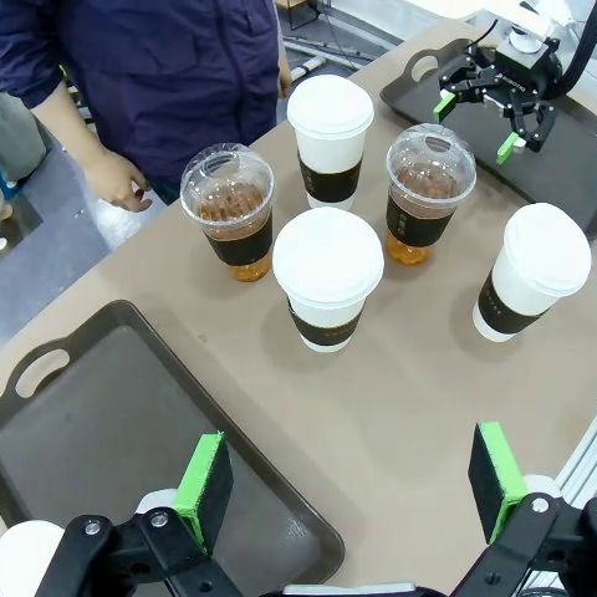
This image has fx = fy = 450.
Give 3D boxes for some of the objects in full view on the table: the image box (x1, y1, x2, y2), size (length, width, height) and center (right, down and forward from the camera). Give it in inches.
white paper cup: [473, 203, 592, 342]; [3.3, 3.1, 6.6]; [8.9, -0.4, 16.8] in
white paper cup: [272, 208, 384, 352]; [3.4, 3.1, 6.7]; [1.1, 0.0, 17.0] in
clear plastic cup: [386, 124, 476, 265]; [3.3, 2.8, 6.8]; [5.2, -3.8, 18.5] in

